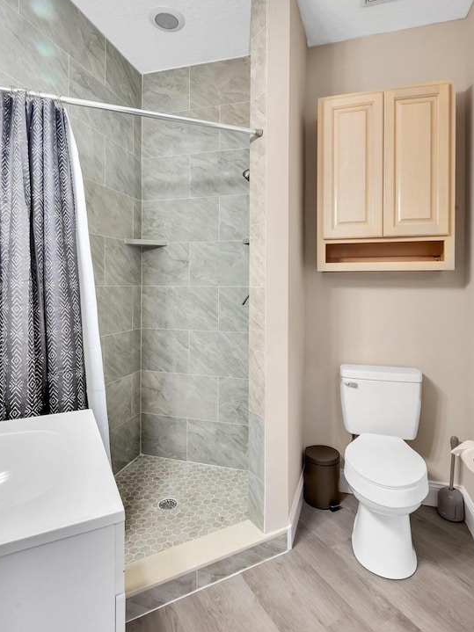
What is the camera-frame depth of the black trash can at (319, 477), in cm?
204.3
